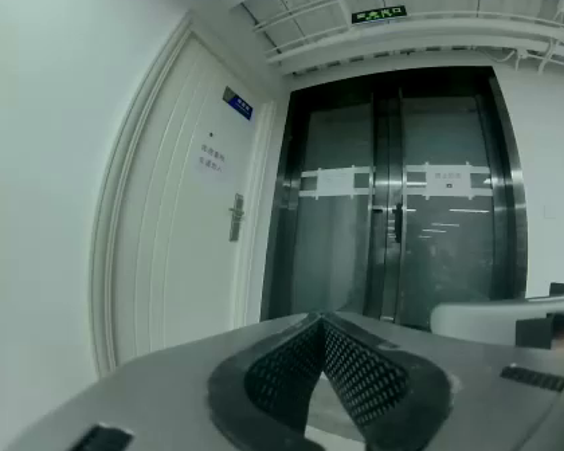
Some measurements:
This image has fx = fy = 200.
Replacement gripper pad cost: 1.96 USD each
Q1. Please verify whether the lens is less than 9 ft from the spot at pixel x=262, y=152.
A1. yes

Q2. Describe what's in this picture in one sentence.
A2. A wrist or gripper camera view with gripper fingers at the bottom, facing a white door with a blue sign and a dark-framed double door with papers taped on it, under a ceiling with white pipes and a green lit sign.

Q3. Distance of the door lock at x=235, y=218 from the lens?
A3. roughly 4.9 ft

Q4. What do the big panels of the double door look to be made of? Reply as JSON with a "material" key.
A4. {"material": "glass"}

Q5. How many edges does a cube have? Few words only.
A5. Twelve edges

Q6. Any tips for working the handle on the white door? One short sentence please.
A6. Grip the lever near its free end and turn it gently before moving the door.

Q7. Quick one: depth of the spot at pixel x=314, y=196?
A7. roughly 5.7 ft

Q8. is the spot at pixel x=277, y=287 closer than 3 ft to the camera
A8. no

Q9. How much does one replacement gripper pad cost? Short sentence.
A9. One replacement gripper pad costs 1.96 USD.

